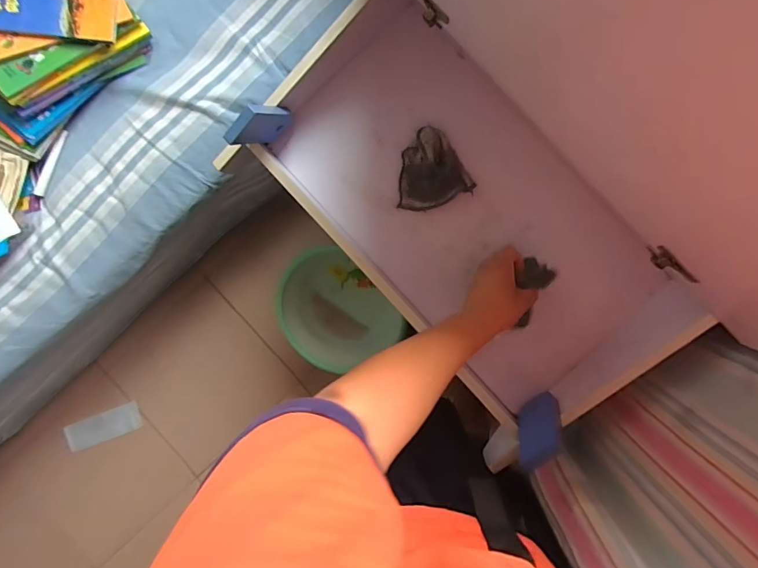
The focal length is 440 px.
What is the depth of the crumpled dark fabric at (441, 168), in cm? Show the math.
Opposite edges: (428, 125), (428, 210)
Actual size ≈ 13.1 cm
Size in pixels = 210 - 125 = 85 px
Distance = focal length * actual size / size in pixels = 440 * 13.1 / 85 = 67.8 cm
